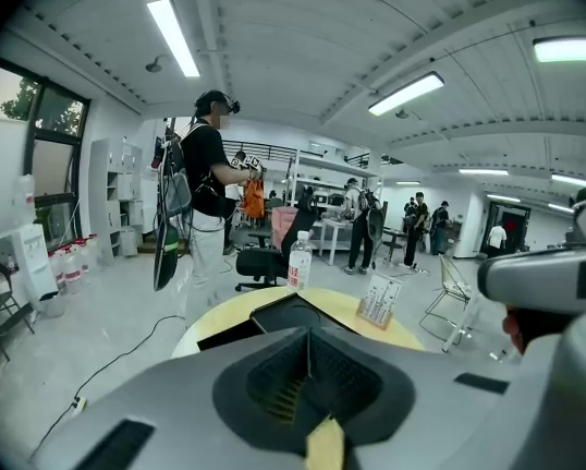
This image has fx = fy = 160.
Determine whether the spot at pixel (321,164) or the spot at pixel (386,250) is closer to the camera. The spot at pixel (321,164), by the look of it.
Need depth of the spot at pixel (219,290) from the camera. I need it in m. 1.70 meters from the camera.
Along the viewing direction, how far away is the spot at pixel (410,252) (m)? About 2.79 meters from the camera.
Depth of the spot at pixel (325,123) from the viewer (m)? Somewhere near 3.01 meters.
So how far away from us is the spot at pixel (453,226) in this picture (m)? The depth is 4.14 meters.
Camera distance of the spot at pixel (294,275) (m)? It's 0.45 meters away.
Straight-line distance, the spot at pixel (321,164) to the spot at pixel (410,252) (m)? Looks like 2.49 meters.
